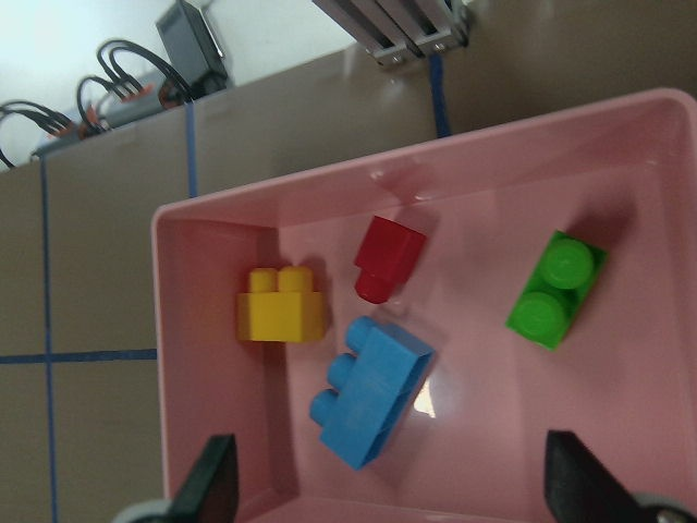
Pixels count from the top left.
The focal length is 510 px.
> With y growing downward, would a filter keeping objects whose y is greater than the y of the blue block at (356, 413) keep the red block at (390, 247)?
no
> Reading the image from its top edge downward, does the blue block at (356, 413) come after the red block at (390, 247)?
yes
